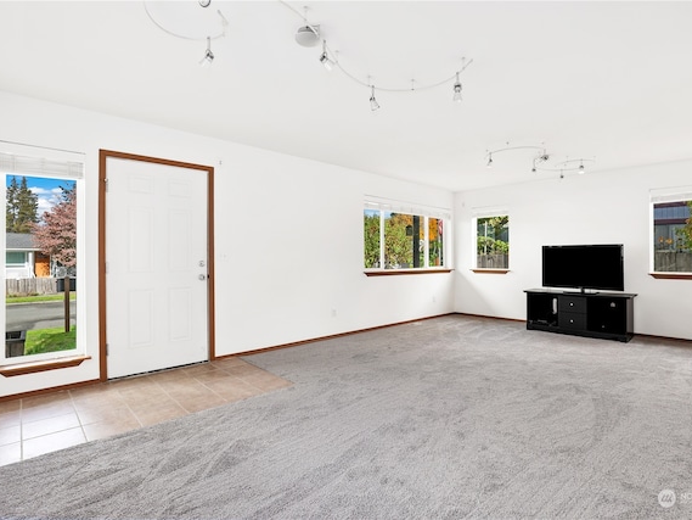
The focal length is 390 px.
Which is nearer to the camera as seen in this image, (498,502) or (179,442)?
(498,502)

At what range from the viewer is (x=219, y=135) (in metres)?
4.28

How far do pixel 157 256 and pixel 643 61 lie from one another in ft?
14.3

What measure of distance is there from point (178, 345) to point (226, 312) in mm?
598

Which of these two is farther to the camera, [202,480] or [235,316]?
[235,316]

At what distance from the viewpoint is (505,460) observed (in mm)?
2155

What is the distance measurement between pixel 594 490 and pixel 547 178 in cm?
542

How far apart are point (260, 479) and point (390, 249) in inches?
191

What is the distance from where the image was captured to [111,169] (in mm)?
3718

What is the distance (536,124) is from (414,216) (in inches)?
131

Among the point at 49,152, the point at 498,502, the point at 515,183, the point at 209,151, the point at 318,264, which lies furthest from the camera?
the point at 515,183

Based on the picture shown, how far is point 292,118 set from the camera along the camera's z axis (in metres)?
3.73

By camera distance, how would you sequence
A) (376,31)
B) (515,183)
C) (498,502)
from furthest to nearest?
1. (515,183)
2. (376,31)
3. (498,502)

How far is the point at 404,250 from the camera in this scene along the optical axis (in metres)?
6.79

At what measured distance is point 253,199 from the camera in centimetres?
469

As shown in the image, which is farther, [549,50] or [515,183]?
[515,183]

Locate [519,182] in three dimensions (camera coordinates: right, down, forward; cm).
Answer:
(298, -133, 659)

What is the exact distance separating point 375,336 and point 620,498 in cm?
385

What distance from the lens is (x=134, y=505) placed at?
1.85 m

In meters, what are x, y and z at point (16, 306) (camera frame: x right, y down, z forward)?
(-2.78, 0.39, 3.39)

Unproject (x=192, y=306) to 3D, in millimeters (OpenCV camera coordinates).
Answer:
(-1634, 494, 4233)

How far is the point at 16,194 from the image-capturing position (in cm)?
341

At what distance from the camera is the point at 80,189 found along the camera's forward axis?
11.8 feet
